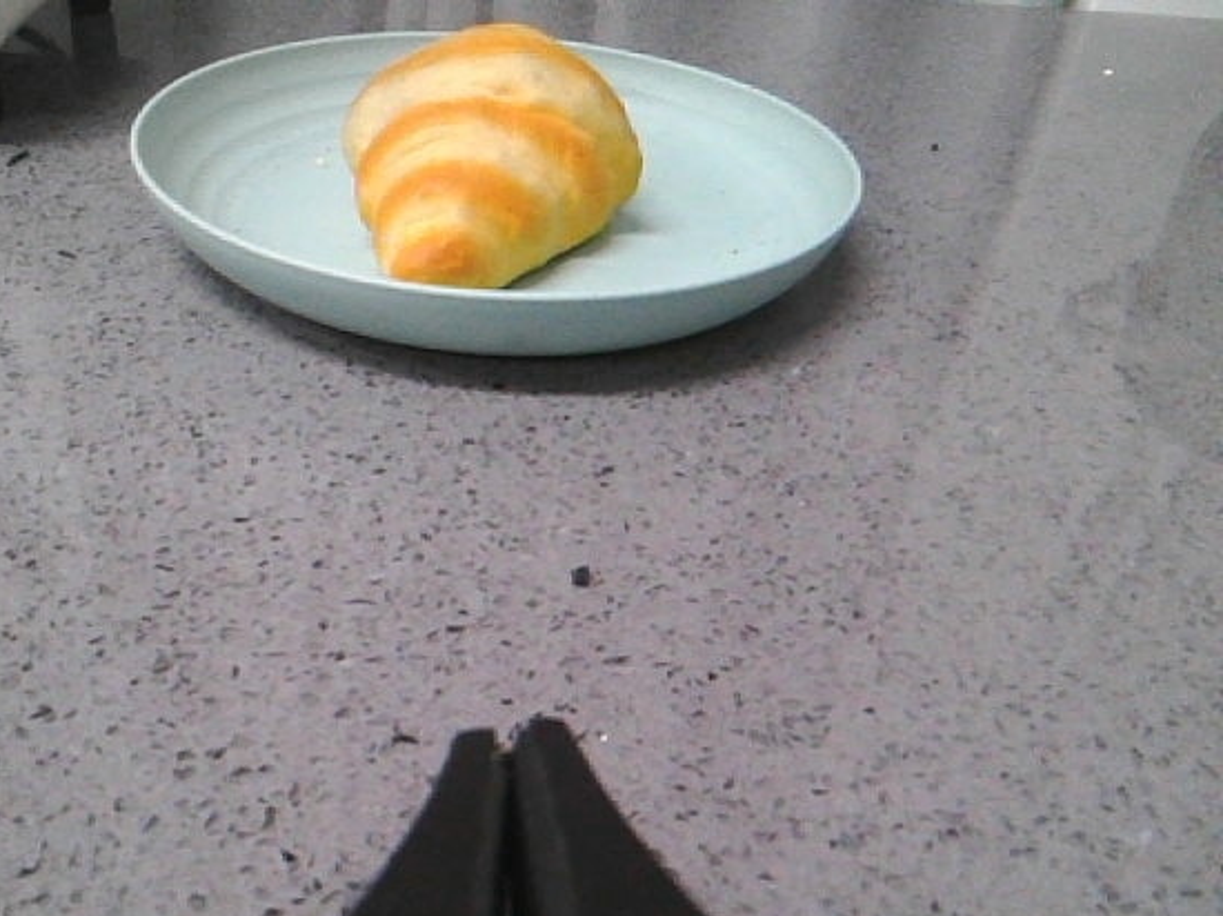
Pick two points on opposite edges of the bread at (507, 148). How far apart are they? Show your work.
Actual size ~ 7.8 cm
Endpoints: (358, 208), (623, 103)
Apparent size = sqrt((623 - 358)**2 + (208 - 103)**2) = 285 px
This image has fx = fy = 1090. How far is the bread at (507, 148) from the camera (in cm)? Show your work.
Depth = focal length * actual size / apparent size = 1090 * 7.8 / 285 = 29.8 cm
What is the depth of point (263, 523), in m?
0.208
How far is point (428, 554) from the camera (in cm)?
20.5
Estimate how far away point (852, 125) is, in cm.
42.5
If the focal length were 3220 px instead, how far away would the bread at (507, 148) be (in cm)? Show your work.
Depth = focal length * actual size / apparent size = 3220 * 7.8 / 285 = 88.1 cm
